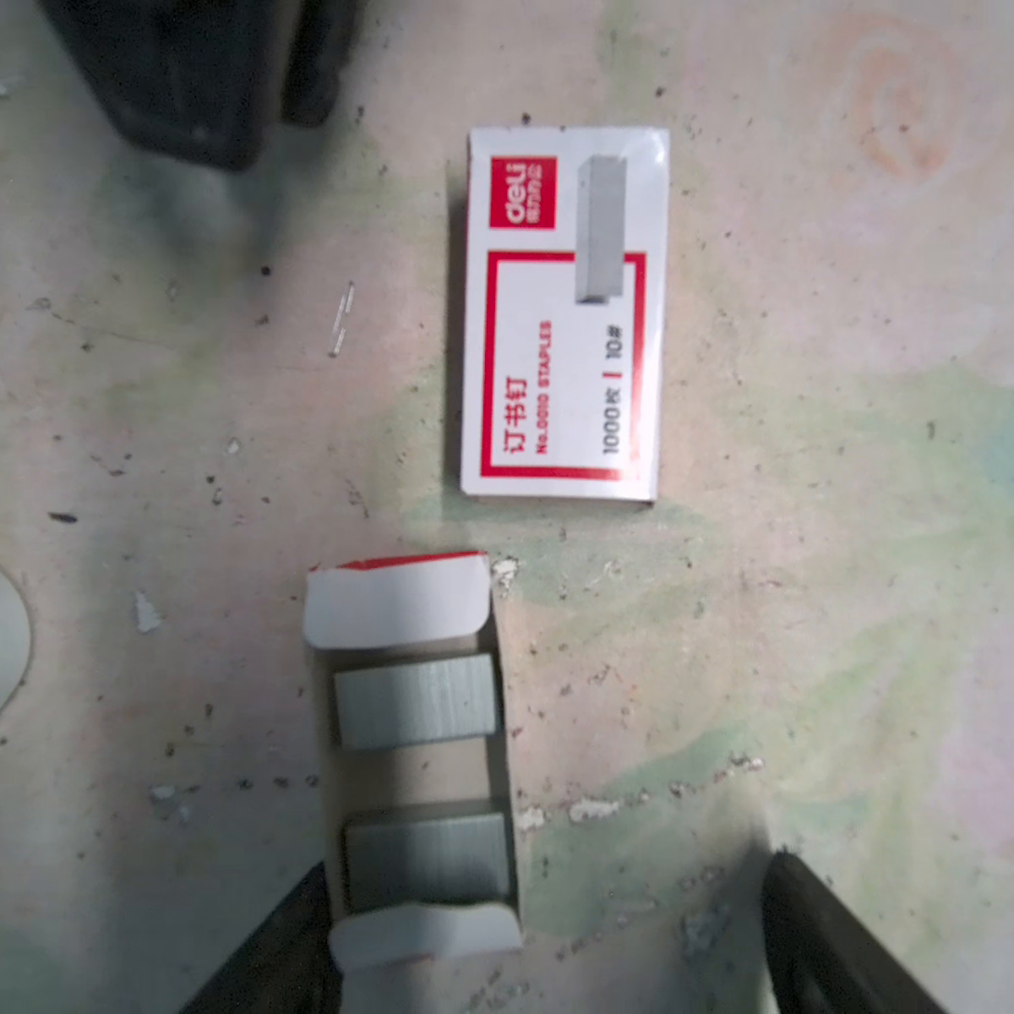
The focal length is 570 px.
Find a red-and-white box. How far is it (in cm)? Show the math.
Position in the image: (569, 188)
Edges: (466, 309), (662, 315)
Apparent size = sqrt((662 - 466)^2 + (315 - 309)^2) = 196 px
Real size ≈ 2.9 cm
Distance from the camera = focal length * real size / apparent size = 570 * 2.9 / 196 = 8.4 cm
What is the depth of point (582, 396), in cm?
8.5
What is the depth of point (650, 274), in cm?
8.4
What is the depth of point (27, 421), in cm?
10.1
